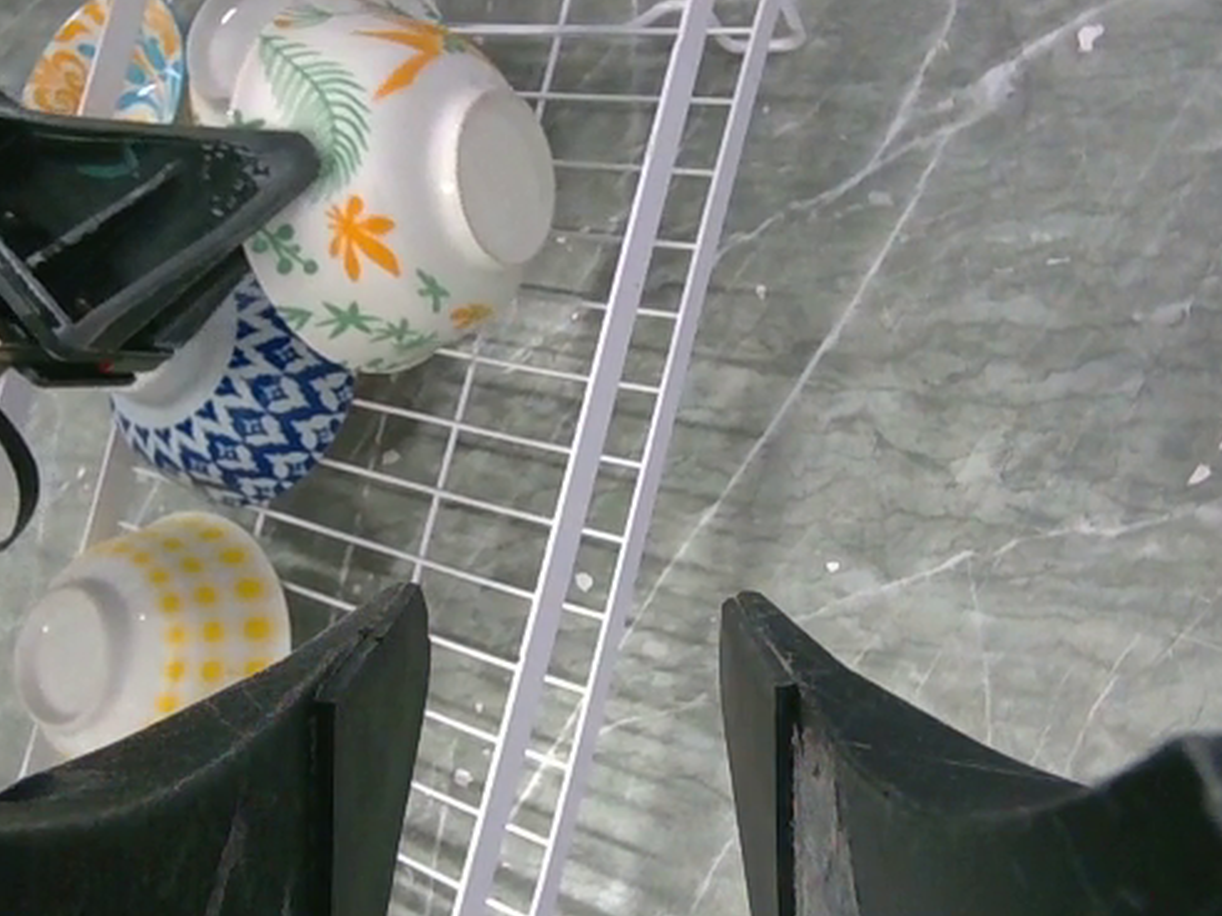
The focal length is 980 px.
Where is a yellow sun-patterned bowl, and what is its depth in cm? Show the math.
Location: (170, 611)
Opposite edges: (18, 686), (269, 565)
Size in the image = √((269 − 18)² + (686 − 565)²) = 279 px
Real size ≈ 10.3 cm
Distance = focal length × real size / size in the image = 980 × 10.3 / 279 = 36.2 cm
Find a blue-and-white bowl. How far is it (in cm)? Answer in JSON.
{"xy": [247, 406], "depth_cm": 36.6}
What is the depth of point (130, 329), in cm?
26.6
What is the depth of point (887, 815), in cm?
6.5
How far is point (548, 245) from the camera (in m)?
0.417
